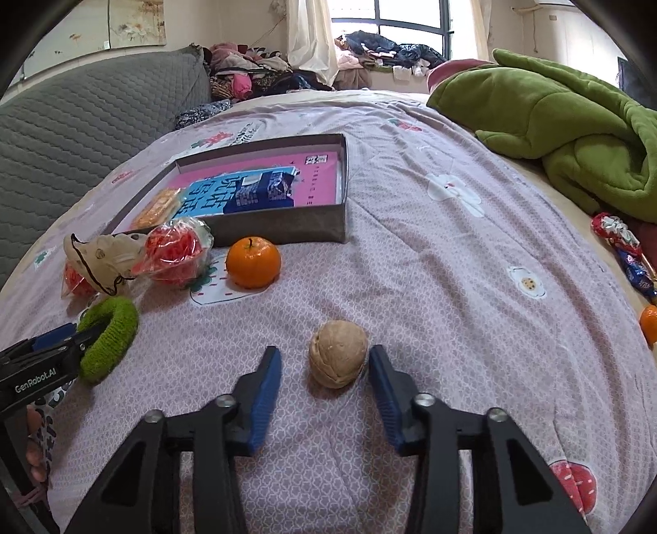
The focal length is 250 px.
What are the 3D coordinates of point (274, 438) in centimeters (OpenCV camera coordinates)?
(-2.4, 6.9, 10.0)

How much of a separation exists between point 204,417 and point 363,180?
0.28m

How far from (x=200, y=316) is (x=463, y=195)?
0.28m

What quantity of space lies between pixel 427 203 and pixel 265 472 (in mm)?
253

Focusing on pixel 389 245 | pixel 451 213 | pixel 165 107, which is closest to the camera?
pixel 389 245

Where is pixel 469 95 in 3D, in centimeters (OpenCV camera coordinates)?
(36.5, -48.8, 42.1)

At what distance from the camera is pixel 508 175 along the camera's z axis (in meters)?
0.27

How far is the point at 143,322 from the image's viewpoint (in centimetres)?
14.6

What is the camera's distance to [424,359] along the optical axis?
0.393 feet

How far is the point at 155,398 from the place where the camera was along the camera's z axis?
0.11 meters

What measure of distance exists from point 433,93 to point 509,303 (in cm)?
70.6

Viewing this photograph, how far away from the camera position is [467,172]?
0.29m

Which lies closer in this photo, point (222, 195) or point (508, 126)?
point (222, 195)

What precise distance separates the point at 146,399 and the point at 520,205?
38.6cm

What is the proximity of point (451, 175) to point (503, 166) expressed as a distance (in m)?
0.12

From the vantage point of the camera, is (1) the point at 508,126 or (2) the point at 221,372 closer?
(2) the point at 221,372

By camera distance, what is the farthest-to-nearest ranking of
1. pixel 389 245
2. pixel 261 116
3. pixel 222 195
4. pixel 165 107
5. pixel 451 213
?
1. pixel 165 107
2. pixel 261 116
3. pixel 222 195
4. pixel 451 213
5. pixel 389 245

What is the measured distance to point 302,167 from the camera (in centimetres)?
31.0

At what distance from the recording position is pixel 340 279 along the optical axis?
170 mm

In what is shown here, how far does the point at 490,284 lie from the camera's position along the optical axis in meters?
0.15

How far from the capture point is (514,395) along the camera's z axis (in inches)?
3.75

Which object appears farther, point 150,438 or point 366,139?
point 366,139

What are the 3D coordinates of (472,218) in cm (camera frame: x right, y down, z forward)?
(13.8, -6.5, 20.3)
